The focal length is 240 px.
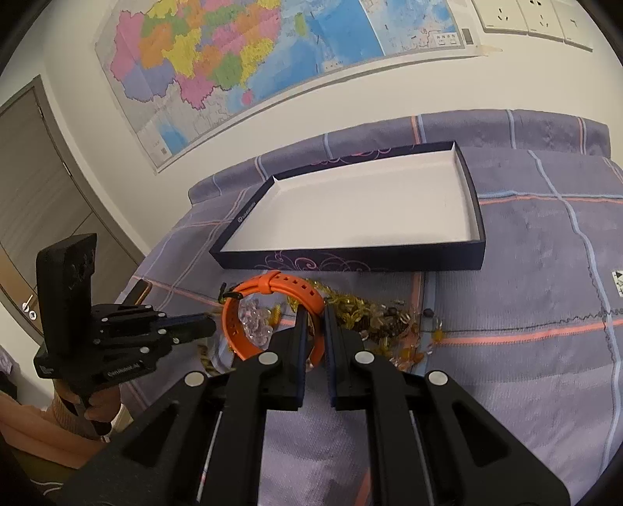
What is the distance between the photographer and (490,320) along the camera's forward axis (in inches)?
4.83

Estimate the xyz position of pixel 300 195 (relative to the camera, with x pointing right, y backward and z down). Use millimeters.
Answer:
(-20, -359, -85)

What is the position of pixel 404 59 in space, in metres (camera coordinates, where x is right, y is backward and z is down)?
(0.142, -0.264, -0.300)

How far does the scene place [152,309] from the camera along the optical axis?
19.6cm

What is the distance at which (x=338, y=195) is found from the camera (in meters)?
0.31

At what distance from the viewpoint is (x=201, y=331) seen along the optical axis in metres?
0.18

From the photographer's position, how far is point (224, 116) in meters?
0.46

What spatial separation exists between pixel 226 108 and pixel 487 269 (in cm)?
55.1

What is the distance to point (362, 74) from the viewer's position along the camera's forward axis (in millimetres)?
310

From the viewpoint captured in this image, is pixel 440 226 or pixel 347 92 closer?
pixel 440 226

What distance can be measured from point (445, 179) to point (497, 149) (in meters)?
0.12

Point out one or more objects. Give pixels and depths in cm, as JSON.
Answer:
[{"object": "orange watch", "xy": [273, 286], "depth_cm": 12.7}]

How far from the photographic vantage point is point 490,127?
0.26m

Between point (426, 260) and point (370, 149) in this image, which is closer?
point (426, 260)

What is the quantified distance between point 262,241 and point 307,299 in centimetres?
20.6

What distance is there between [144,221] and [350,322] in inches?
51.26

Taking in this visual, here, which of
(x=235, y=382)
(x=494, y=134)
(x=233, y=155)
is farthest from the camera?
(x=233, y=155)

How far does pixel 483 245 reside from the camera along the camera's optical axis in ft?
0.45
